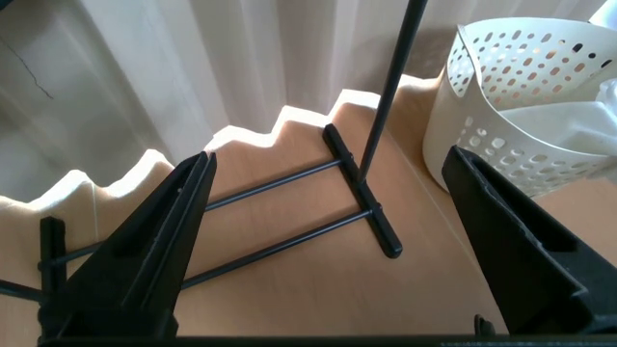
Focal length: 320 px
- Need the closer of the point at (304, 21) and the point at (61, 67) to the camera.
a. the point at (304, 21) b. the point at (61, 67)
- b
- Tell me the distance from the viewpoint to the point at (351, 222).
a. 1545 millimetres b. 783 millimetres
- b
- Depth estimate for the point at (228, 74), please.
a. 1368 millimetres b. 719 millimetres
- b
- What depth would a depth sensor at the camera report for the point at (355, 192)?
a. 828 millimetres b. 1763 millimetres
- a
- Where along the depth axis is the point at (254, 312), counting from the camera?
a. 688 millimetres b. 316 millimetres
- a
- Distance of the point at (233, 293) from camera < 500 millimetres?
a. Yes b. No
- b
